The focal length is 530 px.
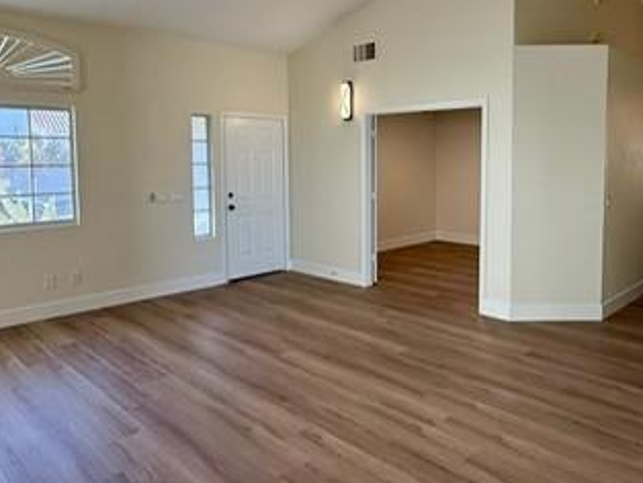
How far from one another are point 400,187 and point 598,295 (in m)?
4.66

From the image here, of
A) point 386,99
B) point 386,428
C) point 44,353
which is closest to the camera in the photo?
point 386,428

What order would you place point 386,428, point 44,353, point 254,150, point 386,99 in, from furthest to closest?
point 254,150 → point 386,99 → point 44,353 → point 386,428

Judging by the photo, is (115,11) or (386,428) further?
(115,11)

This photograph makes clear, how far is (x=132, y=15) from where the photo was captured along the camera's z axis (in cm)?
538

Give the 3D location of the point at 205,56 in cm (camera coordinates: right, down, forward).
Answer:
(-136, -225, 631)

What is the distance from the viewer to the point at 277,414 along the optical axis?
3454 mm

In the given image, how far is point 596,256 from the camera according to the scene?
4.90 m

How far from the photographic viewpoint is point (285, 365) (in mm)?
4232

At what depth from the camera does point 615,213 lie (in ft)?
16.5

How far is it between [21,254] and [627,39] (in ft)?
25.3

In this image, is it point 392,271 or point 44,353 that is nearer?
point 44,353

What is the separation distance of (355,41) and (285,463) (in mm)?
4811

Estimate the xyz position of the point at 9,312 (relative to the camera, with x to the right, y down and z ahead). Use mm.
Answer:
(-2931, 627, 5358)

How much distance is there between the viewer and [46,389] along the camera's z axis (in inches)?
156

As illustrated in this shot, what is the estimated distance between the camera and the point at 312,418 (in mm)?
3386

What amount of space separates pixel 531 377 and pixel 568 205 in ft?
6.05

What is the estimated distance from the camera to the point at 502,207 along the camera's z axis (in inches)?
197

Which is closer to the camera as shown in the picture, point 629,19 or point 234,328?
point 234,328

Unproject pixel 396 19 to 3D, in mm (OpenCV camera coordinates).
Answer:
(838, -2470, 5643)

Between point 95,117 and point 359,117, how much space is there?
2862 millimetres

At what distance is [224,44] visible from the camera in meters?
6.44

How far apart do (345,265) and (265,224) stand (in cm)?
126
